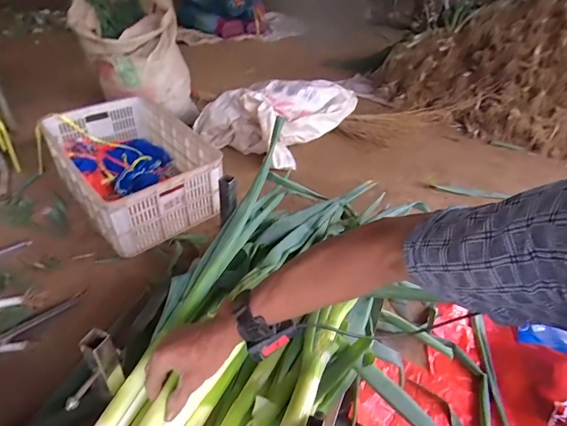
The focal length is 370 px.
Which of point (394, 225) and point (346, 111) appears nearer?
point (394, 225)

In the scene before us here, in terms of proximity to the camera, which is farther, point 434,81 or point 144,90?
point 434,81

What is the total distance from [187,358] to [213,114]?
1.278 m

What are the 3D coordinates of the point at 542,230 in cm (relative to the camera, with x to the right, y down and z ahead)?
(16.6, 1.1, 23.6)

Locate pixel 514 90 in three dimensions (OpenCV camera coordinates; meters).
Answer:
(1.337, -0.705, 2.134)

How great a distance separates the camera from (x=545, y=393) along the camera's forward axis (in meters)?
0.787

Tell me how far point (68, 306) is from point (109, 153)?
64.4 cm

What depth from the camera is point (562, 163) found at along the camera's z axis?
1937mm

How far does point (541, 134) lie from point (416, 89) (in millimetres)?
750

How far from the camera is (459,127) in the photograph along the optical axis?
6.846 feet

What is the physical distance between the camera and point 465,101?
1.994 meters

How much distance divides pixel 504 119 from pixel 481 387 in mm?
1823

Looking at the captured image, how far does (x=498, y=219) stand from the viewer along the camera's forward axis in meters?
0.274

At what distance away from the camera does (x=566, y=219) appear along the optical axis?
221 mm

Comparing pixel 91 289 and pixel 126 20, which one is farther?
pixel 126 20

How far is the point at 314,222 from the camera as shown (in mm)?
744

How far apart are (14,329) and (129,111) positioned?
0.886m

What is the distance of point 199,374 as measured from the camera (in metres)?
0.458

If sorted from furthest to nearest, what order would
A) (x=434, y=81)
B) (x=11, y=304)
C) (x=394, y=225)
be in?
1. (x=434, y=81)
2. (x=11, y=304)
3. (x=394, y=225)

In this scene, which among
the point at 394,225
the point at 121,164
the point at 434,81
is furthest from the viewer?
the point at 434,81

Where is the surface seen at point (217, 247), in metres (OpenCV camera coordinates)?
(-0.121, 0.064, 0.681)

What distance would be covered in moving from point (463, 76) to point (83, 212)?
2266 mm

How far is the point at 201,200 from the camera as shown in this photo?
1227 mm
